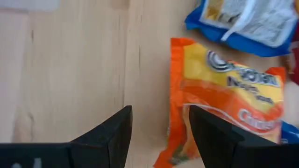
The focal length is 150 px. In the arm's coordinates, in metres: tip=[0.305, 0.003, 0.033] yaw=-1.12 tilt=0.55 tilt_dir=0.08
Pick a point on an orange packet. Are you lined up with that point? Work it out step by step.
Orange packet: pixel (224, 101)
Going straight down, the gripper lands at: (149, 110)
Offset right in the picture ≈ 0.047 m
Offset up in the picture ≈ 0.008 m
Picture right, in the arm's axes = (cos(yaw), sin(yaw)) = (cos(-1.12), sin(-1.12)) = (0.436, -0.900)
Picture up, in the arm's axes = (-sin(yaw), cos(yaw)) = (0.900, 0.436)
Move = offset right × picture right + offset up × picture up = 0.047 × (0.436, -0.900) + 0.008 × (0.900, 0.436) = (0.028, -0.039) m
New position = tip + move = (0.305, 0.003) + (0.028, -0.039) = (0.333, -0.036) m
Length of the move = √(0.028² + (-0.039)²) = 0.048 m
Lined up (within 0.02 m)? 0.048 ≥ 0.02, so no
